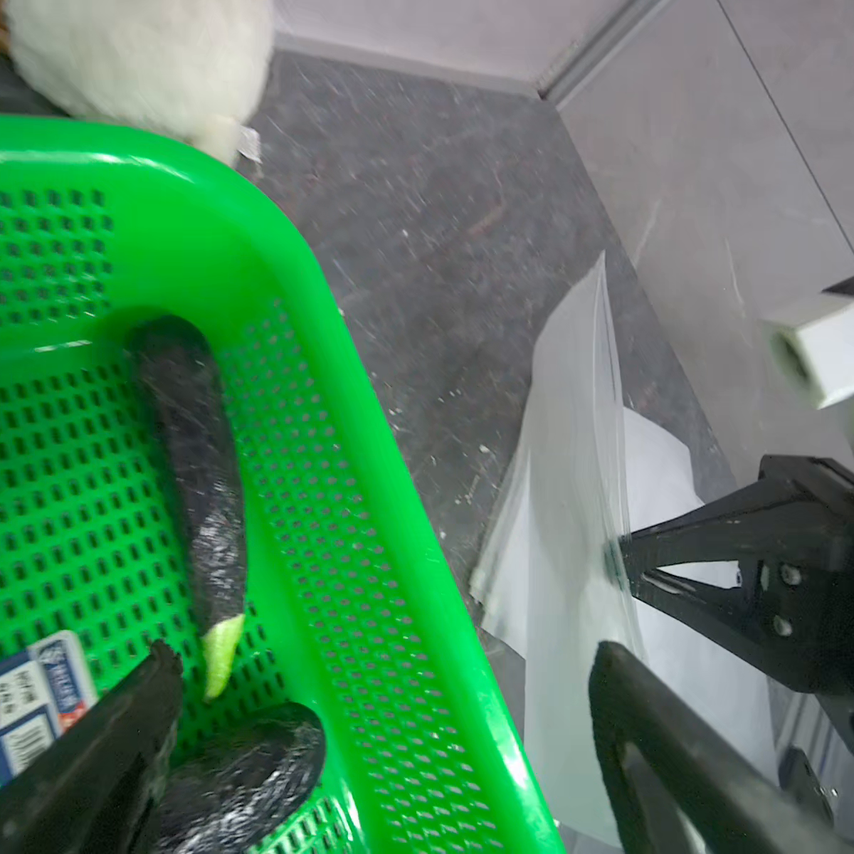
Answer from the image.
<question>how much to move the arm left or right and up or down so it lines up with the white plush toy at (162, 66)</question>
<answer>Left 109 mm, then up 122 mm</answer>
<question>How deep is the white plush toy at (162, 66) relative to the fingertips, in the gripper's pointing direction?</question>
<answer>~216 mm</answer>
